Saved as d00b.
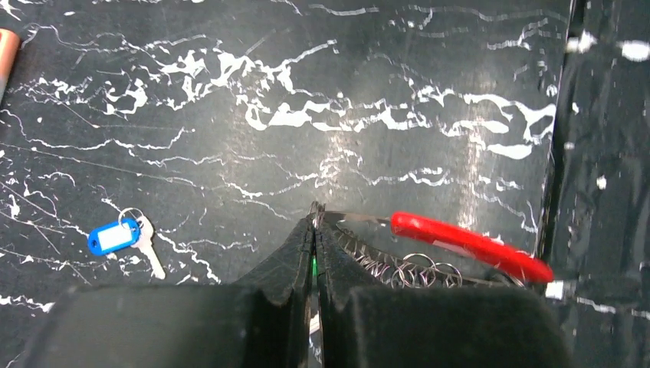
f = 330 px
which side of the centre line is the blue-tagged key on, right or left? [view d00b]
Left.

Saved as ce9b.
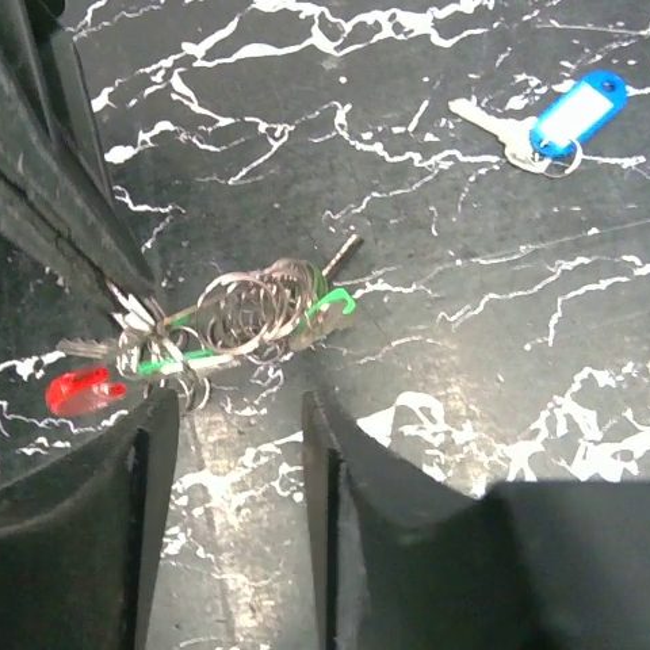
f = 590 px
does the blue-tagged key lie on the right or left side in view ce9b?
Right.

